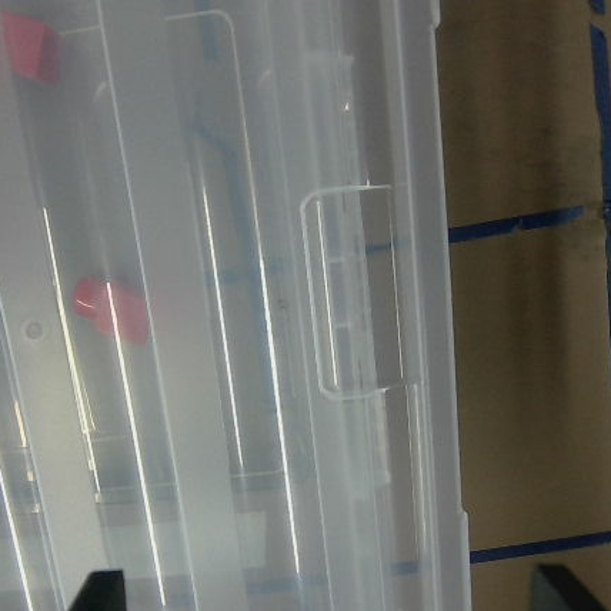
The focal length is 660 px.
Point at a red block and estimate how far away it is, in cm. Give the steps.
Location: (32, 43)
Opposite edges: (7, 48), (57, 48)
Apparent size = 57 - 7 = 50 px
Actual size ≈ 2.1 cm
Depth = focal length · actual size / apparent size = 660 · 2.1 / 50 = 27.7 cm
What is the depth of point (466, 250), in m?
0.437
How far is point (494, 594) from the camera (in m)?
0.495
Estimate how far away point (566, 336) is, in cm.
44.8
